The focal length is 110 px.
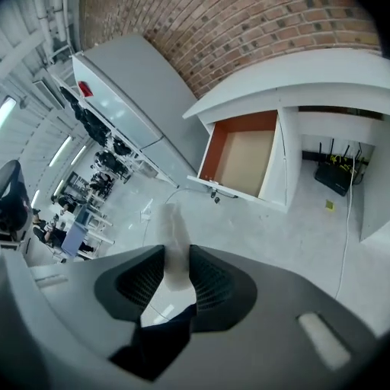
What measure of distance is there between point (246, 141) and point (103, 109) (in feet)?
3.570

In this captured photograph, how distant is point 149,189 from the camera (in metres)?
2.035

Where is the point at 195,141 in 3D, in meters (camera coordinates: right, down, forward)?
(0.010, -0.440, 0.893)

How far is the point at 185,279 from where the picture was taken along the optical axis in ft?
0.340

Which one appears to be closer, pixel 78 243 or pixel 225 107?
pixel 225 107

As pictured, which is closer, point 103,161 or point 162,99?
point 162,99

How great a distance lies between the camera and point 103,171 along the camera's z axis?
4.663 m

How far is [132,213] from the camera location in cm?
191.7

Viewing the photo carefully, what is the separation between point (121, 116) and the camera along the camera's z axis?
0.624 m

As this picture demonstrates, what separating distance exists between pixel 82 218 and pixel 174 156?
203.1 centimetres

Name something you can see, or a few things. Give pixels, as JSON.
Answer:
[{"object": "router", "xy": [334, 179]}]

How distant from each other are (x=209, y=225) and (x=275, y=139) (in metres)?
0.784

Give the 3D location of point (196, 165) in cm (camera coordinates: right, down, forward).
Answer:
(1.9, -24.6, 95.1)

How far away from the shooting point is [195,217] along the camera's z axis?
107.8cm

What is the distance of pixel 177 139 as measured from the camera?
779 mm

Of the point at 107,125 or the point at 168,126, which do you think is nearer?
the point at 168,126

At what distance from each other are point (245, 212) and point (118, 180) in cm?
598.5

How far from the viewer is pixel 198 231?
0.977 m
